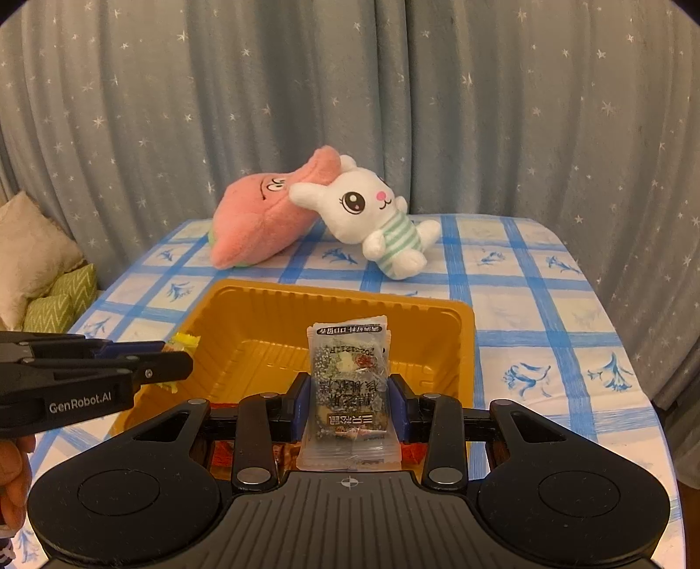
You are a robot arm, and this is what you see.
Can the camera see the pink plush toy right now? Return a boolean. true
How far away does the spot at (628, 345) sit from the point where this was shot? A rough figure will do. 77 centimeters
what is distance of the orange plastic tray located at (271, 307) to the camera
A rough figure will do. 33 centimeters
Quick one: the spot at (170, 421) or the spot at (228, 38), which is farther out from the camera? the spot at (228, 38)
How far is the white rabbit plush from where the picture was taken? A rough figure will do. 38 centimeters
